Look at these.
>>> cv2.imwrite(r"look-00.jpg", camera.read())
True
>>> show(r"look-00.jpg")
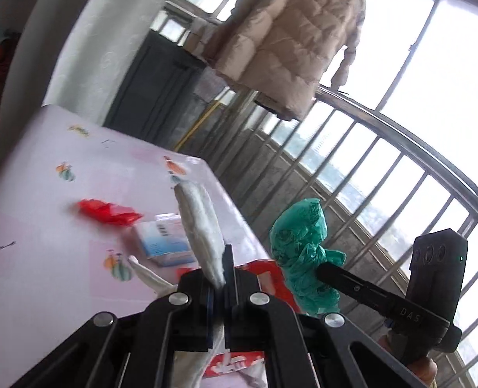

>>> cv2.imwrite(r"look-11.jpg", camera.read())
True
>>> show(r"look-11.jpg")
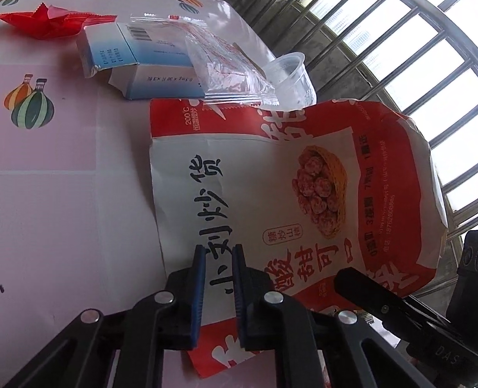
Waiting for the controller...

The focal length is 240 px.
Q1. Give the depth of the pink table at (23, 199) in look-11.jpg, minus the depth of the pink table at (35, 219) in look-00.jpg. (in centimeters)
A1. -16.0 cm

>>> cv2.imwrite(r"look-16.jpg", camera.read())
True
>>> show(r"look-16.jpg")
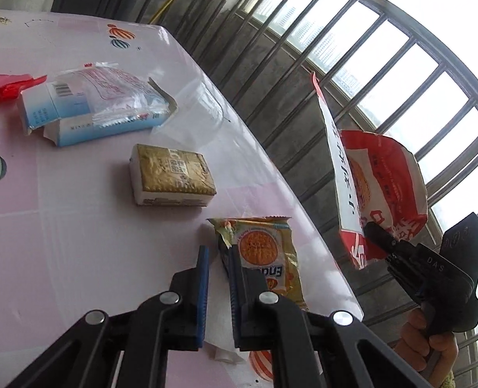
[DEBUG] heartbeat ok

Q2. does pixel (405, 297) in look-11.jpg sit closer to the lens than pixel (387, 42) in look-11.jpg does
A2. yes

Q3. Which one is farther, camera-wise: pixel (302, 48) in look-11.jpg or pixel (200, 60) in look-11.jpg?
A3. pixel (302, 48) in look-11.jpg

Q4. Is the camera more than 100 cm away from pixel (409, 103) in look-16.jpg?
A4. no

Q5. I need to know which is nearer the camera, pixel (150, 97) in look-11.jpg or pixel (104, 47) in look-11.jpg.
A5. pixel (104, 47) in look-11.jpg

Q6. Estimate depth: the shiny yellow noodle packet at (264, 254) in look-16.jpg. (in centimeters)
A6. 21.7 cm

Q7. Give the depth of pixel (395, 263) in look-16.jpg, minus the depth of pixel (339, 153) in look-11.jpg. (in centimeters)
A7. 4.8 cm

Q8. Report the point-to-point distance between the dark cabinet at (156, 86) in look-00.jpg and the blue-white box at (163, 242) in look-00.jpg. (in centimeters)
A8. 80.0 cm

